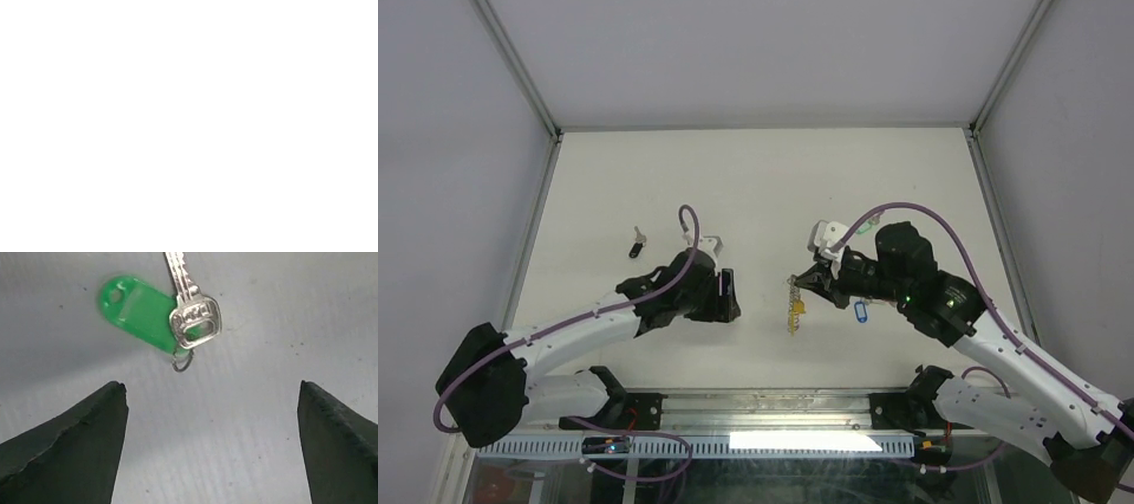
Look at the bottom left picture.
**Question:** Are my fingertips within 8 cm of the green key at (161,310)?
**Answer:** yes

